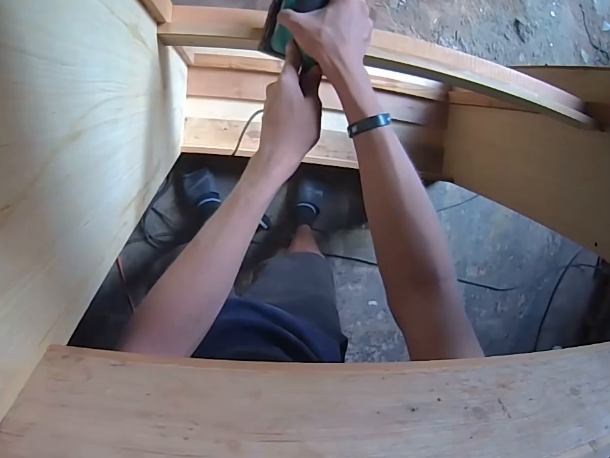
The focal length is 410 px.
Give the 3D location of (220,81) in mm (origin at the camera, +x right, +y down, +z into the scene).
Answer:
(-246, -465, 1217)

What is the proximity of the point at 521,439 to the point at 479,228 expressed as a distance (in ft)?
5.068

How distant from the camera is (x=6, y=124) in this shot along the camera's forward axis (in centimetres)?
13.1

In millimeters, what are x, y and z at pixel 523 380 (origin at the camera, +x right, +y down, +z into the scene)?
(157, 96, 238)

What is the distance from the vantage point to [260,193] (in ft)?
1.353

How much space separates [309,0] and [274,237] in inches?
39.39

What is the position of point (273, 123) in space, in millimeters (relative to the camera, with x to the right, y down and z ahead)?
(-31, -114, 436)

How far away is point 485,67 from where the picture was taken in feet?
2.211

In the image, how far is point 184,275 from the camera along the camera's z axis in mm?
372

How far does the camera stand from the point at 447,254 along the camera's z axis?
1.206 ft

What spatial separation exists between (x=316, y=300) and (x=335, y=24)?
1.625 feet

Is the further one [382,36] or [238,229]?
[382,36]

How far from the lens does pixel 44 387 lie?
0.161m

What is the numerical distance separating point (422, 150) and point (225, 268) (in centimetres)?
120.5

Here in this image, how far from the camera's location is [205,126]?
123.8cm

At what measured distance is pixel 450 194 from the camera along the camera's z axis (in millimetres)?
1521

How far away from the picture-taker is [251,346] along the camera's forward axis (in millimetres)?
494

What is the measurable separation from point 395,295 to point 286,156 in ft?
0.583

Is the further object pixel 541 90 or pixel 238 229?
pixel 541 90

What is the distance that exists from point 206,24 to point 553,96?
2.197 feet
